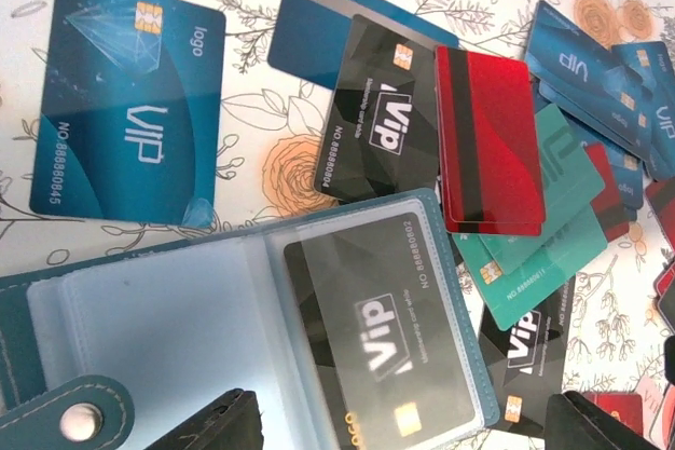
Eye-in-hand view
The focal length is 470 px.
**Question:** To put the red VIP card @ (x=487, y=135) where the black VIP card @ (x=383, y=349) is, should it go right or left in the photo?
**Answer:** Left.

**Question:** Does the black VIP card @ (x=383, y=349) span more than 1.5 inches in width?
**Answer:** Yes.

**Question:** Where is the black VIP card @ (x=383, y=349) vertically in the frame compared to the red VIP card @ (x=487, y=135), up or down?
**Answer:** Down.

